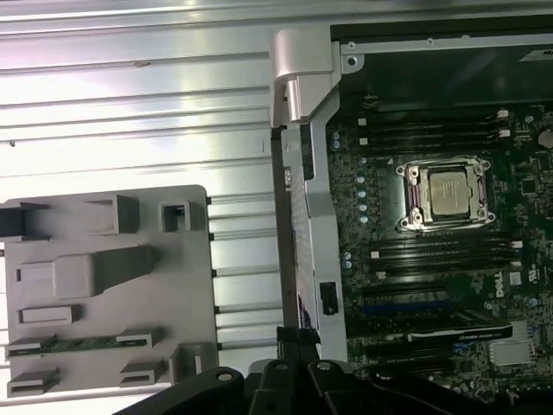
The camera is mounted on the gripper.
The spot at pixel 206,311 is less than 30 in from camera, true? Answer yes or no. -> Yes
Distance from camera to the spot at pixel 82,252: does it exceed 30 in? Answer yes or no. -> No
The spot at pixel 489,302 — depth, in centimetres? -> 35.9 cm
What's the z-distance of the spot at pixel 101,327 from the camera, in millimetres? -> 360 mm
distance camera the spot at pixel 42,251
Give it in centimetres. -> 36.1 cm
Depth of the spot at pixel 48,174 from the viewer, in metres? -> 0.373 m
